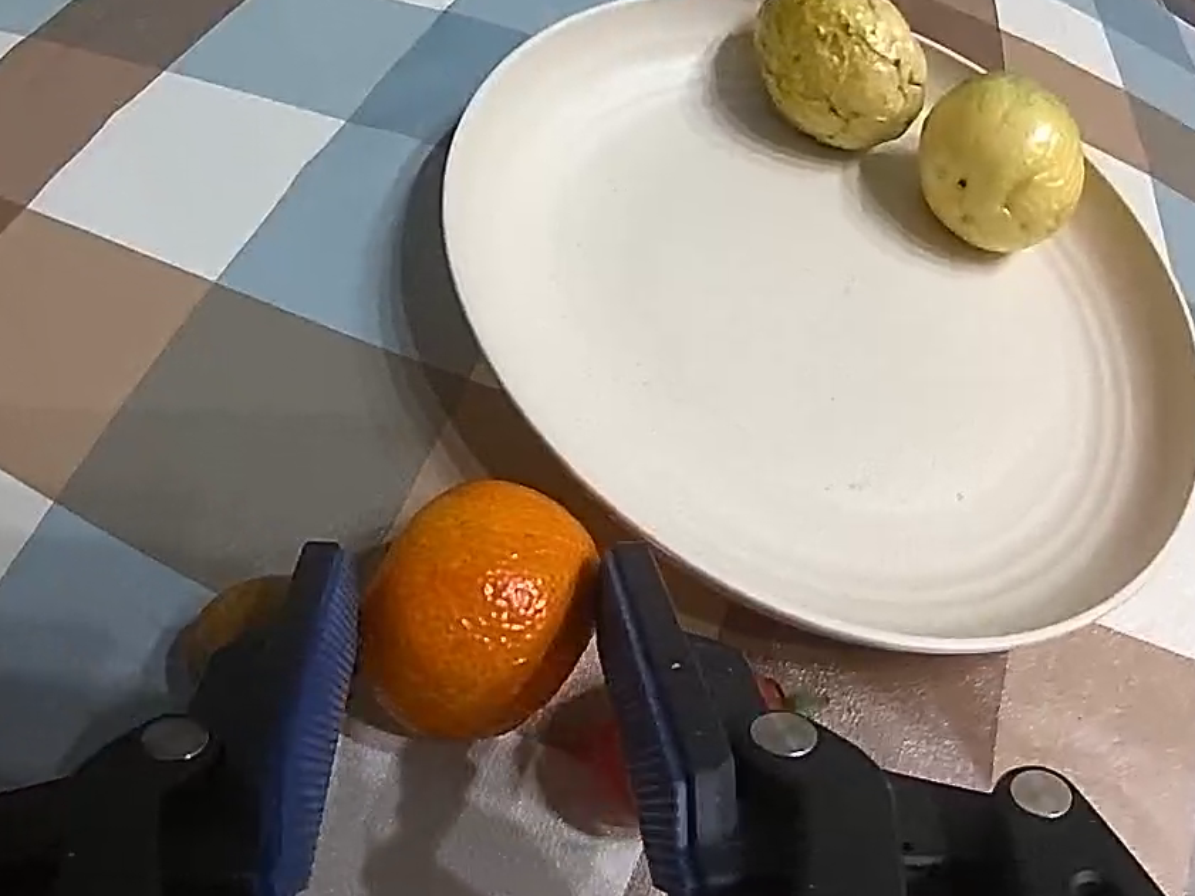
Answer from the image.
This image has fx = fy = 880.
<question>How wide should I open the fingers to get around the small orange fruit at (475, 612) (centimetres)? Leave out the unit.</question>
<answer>3.1</answer>
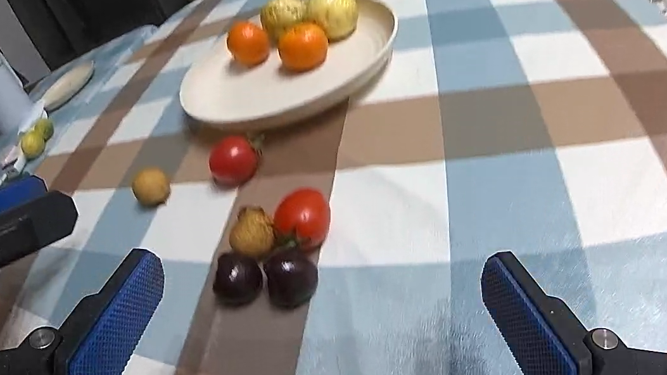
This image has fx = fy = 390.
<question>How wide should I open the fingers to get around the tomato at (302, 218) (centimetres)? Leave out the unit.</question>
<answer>2.8</answer>
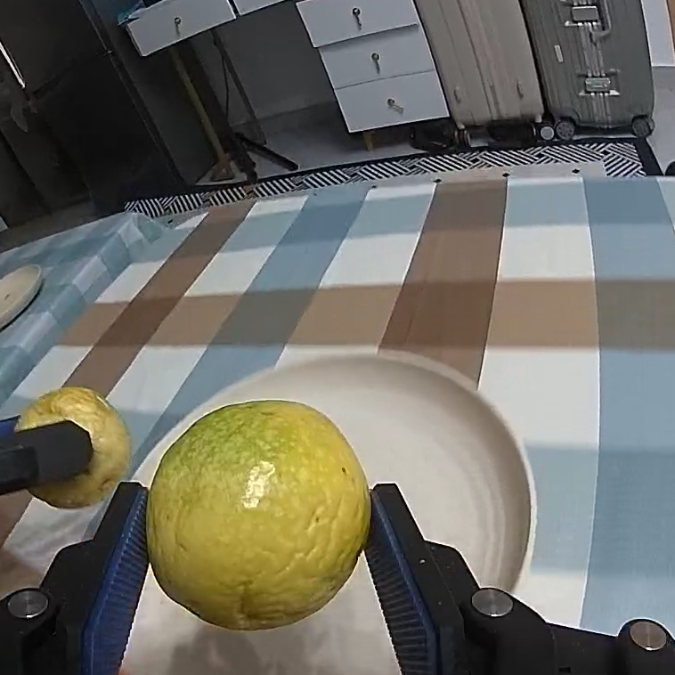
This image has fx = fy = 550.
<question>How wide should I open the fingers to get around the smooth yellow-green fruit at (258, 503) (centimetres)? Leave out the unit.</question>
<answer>4.2</answer>
